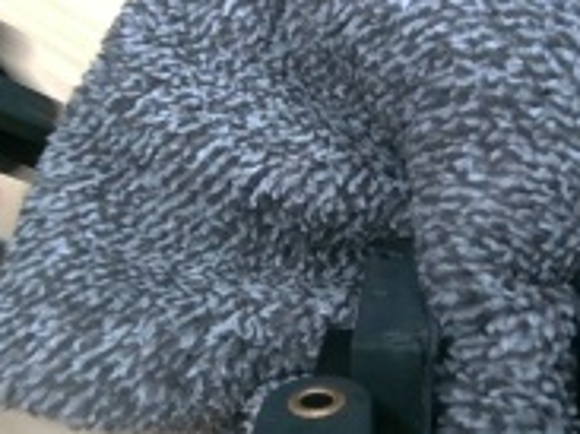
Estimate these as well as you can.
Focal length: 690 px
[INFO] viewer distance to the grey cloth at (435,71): 3.2 inches
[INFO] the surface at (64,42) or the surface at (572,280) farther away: The surface at (64,42)
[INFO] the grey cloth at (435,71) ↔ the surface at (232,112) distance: 1.1 inches
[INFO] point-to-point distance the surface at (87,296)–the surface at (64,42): 8.8 inches
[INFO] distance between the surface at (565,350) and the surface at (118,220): 2.4 inches
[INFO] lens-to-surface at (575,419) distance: 2.8 inches
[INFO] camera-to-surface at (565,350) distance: 2.9 inches
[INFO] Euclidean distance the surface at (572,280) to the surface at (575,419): 0.7 inches
